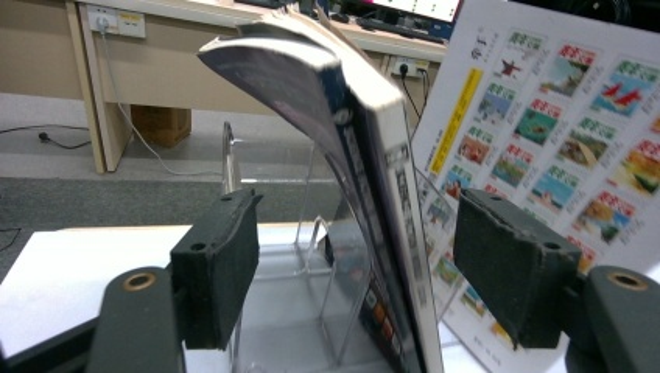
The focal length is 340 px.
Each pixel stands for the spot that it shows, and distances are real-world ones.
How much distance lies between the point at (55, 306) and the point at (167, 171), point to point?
142.2 centimetres
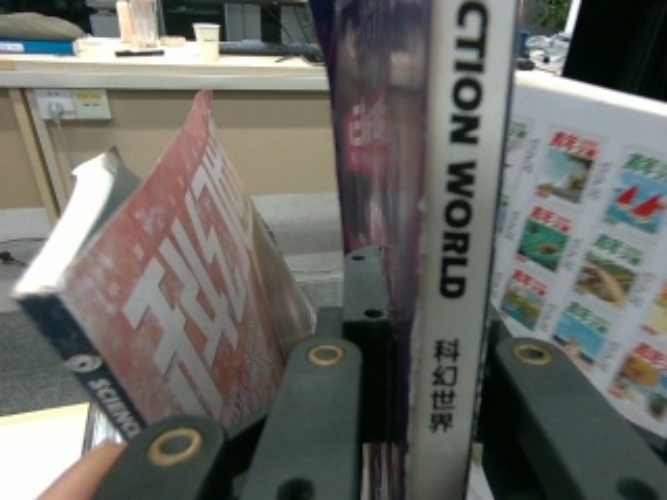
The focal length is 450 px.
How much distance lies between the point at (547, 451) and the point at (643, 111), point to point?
16.4 centimetres
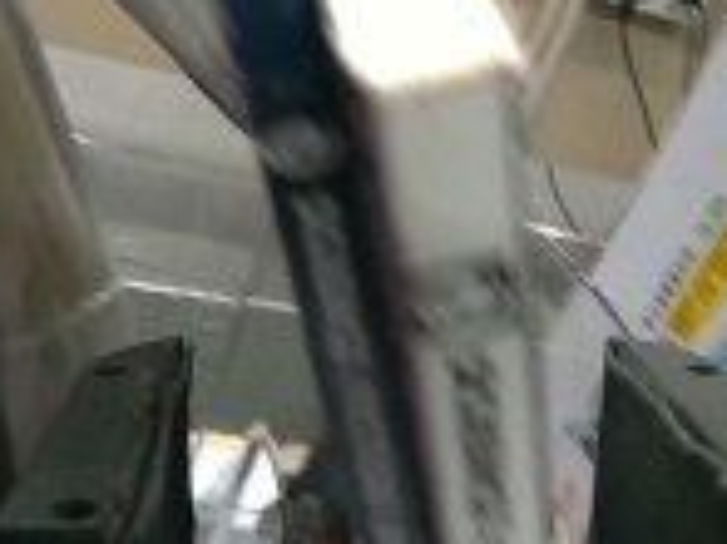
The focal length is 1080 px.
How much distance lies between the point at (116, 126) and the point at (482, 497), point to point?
204.8 centimetres
